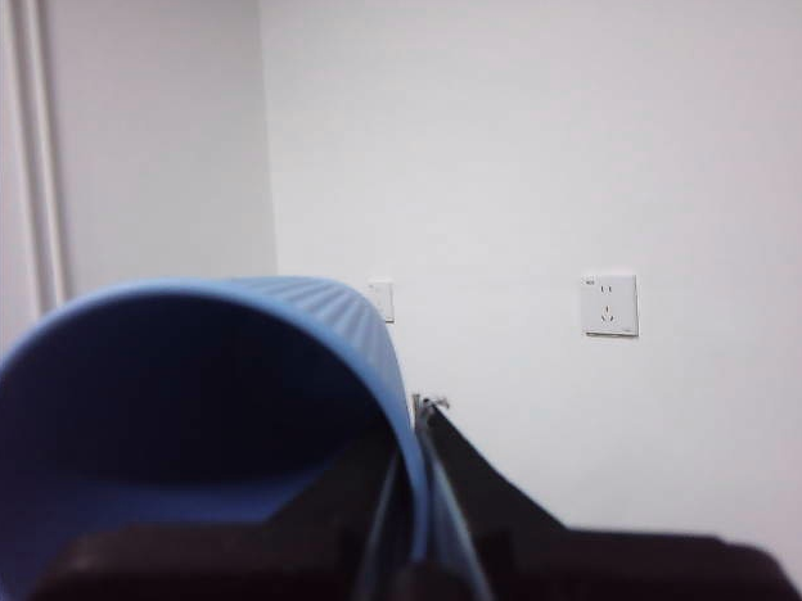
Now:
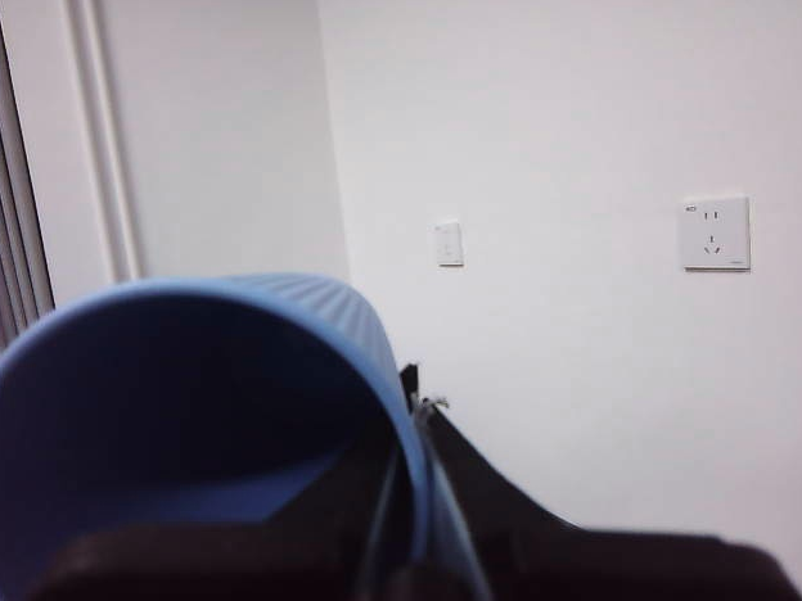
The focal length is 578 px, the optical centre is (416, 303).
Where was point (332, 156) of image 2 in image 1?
[273, 213]
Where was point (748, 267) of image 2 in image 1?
[637, 335]
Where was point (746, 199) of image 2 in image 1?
[634, 278]
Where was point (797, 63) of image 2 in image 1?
[673, 167]
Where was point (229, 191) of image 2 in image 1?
[170, 243]
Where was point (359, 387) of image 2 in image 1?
moved
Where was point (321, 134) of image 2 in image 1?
[264, 192]
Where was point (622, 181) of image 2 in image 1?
[534, 255]
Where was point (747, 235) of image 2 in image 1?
[635, 307]
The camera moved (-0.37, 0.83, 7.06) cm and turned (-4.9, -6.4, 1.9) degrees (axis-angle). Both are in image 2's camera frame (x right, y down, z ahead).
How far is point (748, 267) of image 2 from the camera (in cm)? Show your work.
Same point in image 1: (637, 335)
Lens distortion: small
Corrected for the turn = (637, 335) rotated by (4.9, 6.4, -1.9) degrees = (715, 277)
Shift in x = 715 - 748 = -33 px
Pixels from centre = 715 - 416 = 299 px
Depth = (focal length * move right - pixels from centre * move ahead) / shift = (578 * (-0.37) - 299 * 7.06) / (-33) = (-213.86 - 2110.94) / (-33) = -2324.8 / (-33) = 70.4 cm
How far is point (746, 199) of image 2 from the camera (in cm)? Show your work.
Same point in image 1: (634, 278)
Lens distortion: small
Corrected for the turn = (634, 278) rotated by (4.9, 6.4, -1.9) degrees = (712, 217)
Shift in x = 712 - 746 = -34 px
Pixels from centre = 712 - 416 = 296 px
Depth = (focal length * move right - pixels from centre * move ahead) / shift = (578 * (-0.37) - 296 * 7.06) / (-34) = (-213.86 - 2089.76) / (-34) = -2303.62 / (-34) = 67.8 cm
